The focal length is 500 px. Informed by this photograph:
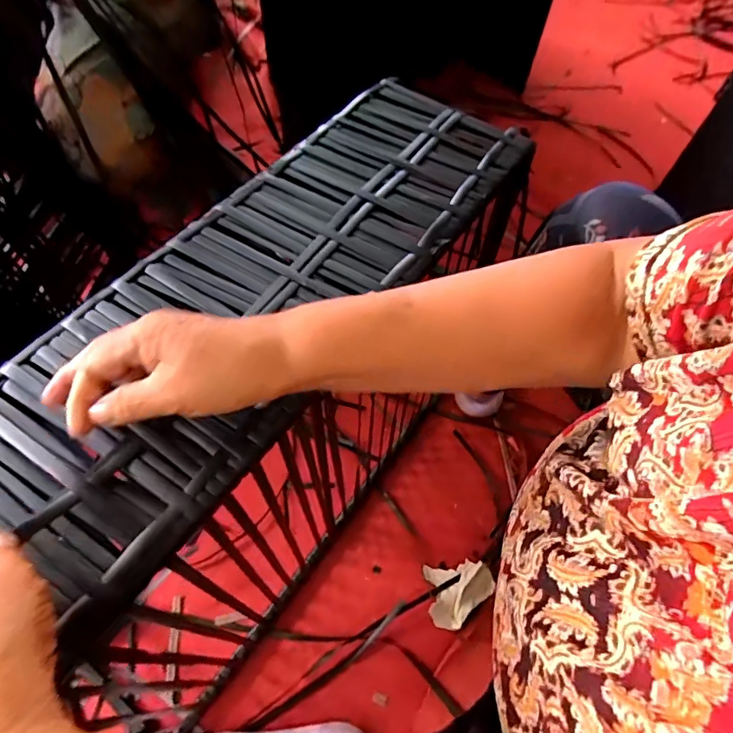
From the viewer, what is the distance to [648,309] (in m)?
0.270

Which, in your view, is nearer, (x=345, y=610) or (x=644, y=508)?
(x=644, y=508)

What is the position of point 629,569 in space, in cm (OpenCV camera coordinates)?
(13.4, 10.3, 25.3)

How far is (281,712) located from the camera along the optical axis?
64.8 centimetres

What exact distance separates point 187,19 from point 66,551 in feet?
2.873

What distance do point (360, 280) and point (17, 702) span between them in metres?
0.313

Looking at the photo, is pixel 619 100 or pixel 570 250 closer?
pixel 570 250

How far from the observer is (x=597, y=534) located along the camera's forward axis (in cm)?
28.2

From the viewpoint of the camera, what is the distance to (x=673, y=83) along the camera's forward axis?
1433 mm

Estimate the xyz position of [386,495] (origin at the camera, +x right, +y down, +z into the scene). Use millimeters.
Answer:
(33, 206, 793)

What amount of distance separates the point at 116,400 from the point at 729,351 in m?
0.300

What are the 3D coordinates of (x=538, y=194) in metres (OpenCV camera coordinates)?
(0.394, -0.394, 1.142)

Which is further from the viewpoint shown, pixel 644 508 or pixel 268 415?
pixel 268 415

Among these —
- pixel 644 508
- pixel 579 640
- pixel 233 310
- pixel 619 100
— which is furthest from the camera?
pixel 619 100

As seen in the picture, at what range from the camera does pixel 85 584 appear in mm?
275

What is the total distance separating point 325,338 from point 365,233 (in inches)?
6.95

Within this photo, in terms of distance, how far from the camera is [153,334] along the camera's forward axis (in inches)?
10.62

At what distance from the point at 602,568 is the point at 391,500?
0.546 meters

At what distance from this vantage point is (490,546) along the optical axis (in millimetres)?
764

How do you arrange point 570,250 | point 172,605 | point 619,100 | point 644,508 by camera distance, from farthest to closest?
point 619,100
point 172,605
point 570,250
point 644,508

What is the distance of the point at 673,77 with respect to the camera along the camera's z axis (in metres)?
1.452

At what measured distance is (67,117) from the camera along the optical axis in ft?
2.030

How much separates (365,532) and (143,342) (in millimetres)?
576
